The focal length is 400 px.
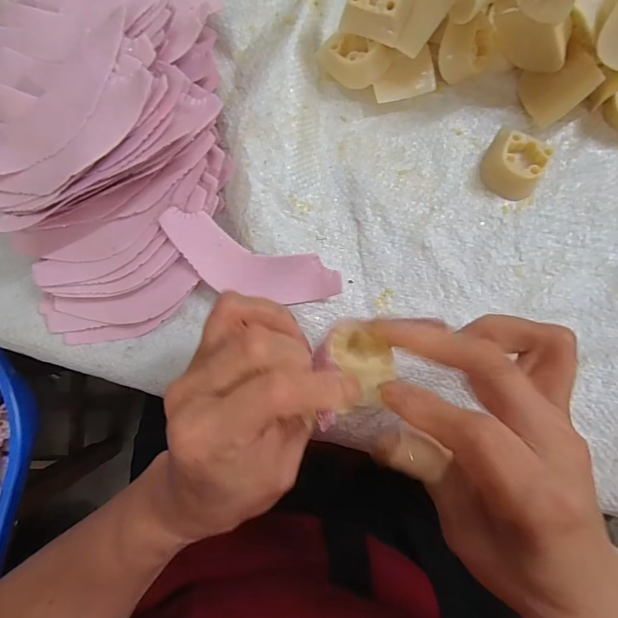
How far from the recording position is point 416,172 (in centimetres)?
27.7

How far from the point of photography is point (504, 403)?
0.163 metres

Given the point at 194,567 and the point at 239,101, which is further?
the point at 194,567

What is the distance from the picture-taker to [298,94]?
0.261 metres

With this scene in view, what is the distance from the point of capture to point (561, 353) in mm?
168

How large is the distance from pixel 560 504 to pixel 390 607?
22.4 cm

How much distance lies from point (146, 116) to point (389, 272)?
0.562 ft

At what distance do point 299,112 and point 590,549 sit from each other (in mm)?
262

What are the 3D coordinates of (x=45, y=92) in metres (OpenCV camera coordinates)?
(-0.146, -0.121, 0.208)

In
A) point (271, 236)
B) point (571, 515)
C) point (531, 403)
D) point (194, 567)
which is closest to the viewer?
point (571, 515)

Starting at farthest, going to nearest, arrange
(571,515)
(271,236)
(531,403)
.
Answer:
(271,236) > (531,403) > (571,515)

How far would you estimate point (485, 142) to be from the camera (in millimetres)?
282

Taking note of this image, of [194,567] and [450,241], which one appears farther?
[194,567]

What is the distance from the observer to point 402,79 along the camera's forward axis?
10.66 inches

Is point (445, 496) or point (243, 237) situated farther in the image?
point (243, 237)

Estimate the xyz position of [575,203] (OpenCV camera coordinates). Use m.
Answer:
(0.173, -0.070, 0.278)

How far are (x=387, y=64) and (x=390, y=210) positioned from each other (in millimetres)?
96

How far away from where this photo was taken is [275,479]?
0.585 ft

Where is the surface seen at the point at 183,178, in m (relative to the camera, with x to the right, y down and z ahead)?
(-0.079, -0.082, 0.243)

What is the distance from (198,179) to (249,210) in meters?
0.038

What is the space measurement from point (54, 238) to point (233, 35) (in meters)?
0.186

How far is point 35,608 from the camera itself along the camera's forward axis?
206 mm

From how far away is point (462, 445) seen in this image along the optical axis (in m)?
0.146
